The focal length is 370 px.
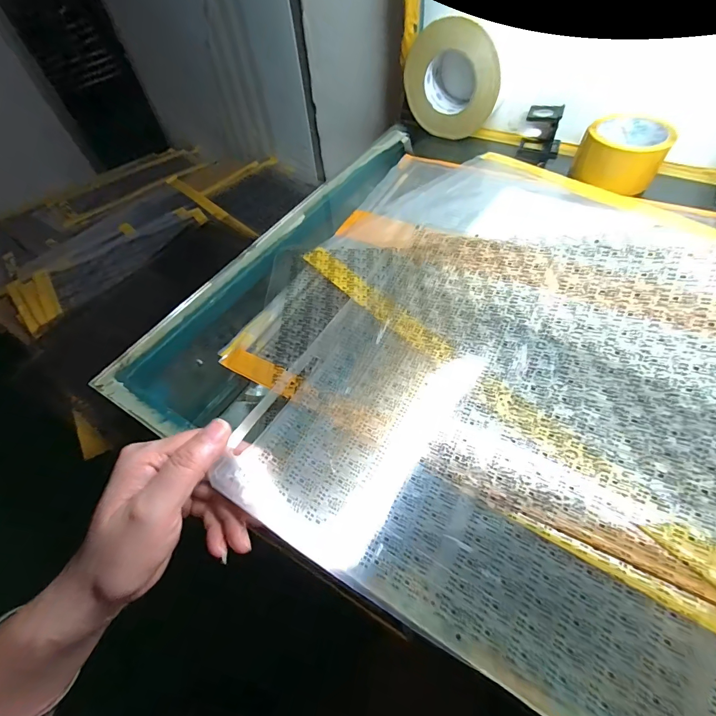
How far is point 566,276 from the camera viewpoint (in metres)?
0.30

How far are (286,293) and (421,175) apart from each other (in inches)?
11.15

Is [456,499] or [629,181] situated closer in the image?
[456,499]

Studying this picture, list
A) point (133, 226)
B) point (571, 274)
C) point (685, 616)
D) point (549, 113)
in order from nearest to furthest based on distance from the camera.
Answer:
point (685, 616)
point (571, 274)
point (549, 113)
point (133, 226)

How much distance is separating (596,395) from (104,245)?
1007mm

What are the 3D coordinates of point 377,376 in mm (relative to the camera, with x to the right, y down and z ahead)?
(16, 16, 296)

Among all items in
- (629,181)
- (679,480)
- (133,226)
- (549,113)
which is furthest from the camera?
(133,226)

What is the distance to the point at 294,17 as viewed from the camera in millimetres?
721

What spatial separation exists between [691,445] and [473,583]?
0.543 feet

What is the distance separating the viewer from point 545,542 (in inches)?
9.23

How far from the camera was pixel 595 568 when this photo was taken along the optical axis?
224 millimetres

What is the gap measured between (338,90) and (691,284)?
856 millimetres

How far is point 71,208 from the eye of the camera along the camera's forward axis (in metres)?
1.05

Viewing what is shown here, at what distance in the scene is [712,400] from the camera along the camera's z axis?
0.766 ft

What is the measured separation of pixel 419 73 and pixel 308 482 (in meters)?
0.61

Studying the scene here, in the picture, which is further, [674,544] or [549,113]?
[549,113]

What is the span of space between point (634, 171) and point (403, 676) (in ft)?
2.10

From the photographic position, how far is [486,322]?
31.8 cm

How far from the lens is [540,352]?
29.2 cm

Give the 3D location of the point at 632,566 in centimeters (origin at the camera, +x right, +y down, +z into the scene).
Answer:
(16.8, 12.8, 22.1)

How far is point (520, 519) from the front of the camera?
24.3cm

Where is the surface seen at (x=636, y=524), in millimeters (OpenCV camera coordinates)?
(177, 106, 230)
